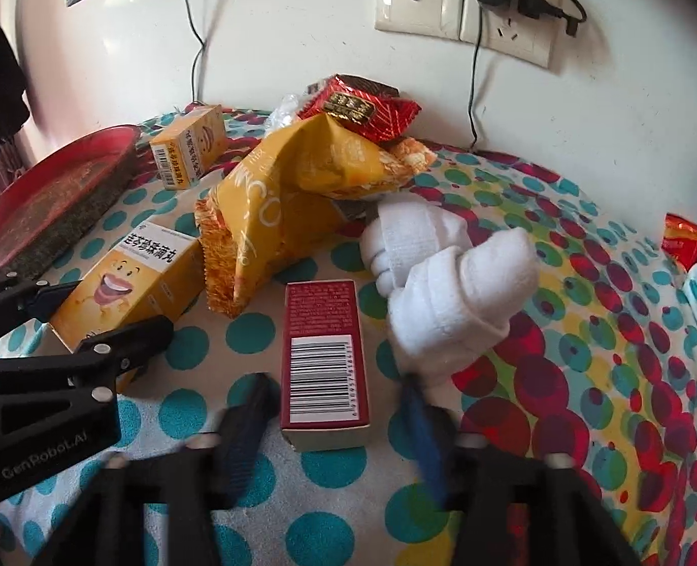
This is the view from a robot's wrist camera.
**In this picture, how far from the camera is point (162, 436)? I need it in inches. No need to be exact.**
4 inches

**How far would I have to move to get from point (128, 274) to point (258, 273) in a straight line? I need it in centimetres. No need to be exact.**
7 centimetres

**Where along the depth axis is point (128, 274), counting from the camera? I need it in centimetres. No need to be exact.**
13 centimetres

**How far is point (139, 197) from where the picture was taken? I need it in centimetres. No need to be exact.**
23 centimetres

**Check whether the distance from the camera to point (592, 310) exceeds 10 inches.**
No

